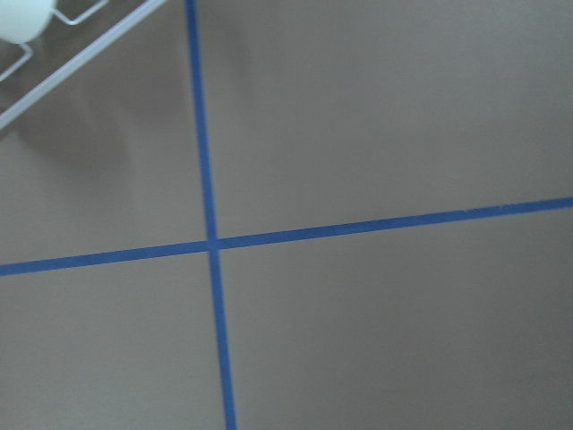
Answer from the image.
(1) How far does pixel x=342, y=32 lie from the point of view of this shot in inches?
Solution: 15.2
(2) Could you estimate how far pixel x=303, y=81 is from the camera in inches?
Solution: 15.1
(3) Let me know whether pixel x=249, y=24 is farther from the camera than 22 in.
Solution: No
